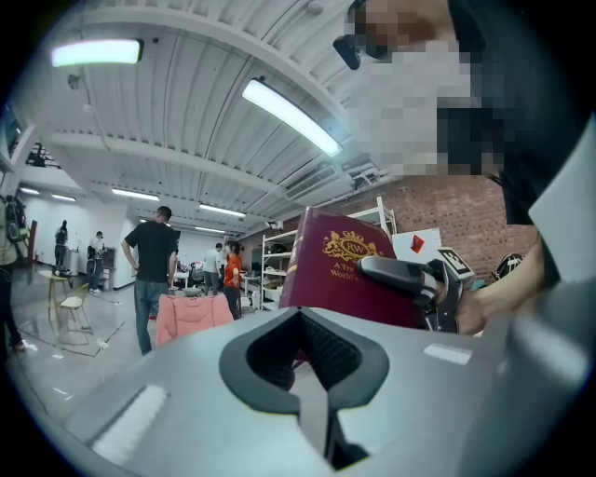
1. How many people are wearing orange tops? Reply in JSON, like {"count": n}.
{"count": 1}
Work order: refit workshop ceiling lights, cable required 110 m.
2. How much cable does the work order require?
The work order requires 110 m of cable.
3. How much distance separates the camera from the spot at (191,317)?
0.97 m, roughly.
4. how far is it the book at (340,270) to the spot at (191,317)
I get 1.44 m.
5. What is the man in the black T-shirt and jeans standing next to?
He is standing next to a pink chair.
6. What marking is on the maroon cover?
A gold crest with lettering
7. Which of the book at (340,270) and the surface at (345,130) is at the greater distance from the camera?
That's the surface at (345,130).
